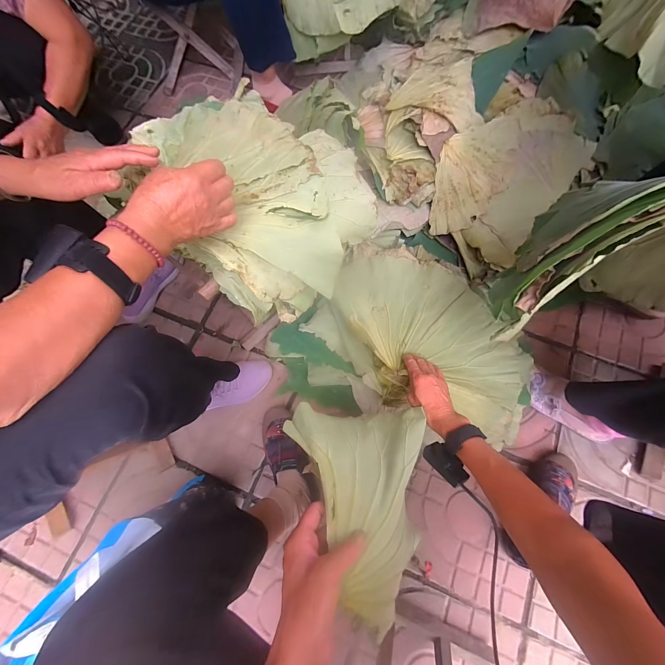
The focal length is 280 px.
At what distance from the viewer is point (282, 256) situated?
18.55 inches

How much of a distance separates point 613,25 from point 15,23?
4.059 ft

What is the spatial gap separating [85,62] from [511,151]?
1092mm

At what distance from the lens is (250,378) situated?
68.4 cm

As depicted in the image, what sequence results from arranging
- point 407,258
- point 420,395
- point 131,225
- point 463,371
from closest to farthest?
point 131,225, point 420,395, point 463,371, point 407,258

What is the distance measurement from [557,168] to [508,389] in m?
0.670

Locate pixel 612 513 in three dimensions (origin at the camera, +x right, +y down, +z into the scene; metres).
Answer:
(0.468, 0.303, 0.474)

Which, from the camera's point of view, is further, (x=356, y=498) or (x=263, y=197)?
(x=263, y=197)

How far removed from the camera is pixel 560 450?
0.652 m

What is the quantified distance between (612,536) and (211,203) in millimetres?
806

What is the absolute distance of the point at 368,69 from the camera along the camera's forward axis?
3.067 feet

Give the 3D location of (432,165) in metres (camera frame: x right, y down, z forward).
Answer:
(0.264, -0.442, 0.752)

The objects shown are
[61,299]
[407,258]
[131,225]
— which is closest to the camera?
[61,299]

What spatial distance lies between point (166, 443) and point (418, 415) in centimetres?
56.6

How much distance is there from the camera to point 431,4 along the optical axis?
2.868 ft

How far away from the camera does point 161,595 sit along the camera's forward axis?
0.291 m

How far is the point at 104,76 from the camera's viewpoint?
99.1 cm

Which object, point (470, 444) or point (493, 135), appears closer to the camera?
point (470, 444)

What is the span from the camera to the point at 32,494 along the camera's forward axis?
0.943ft

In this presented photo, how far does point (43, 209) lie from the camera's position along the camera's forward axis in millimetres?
452

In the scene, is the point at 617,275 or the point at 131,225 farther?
the point at 617,275

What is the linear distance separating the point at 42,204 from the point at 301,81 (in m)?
0.940

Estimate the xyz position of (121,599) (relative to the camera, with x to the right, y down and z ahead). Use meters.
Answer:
(-0.202, 0.256, 0.272)
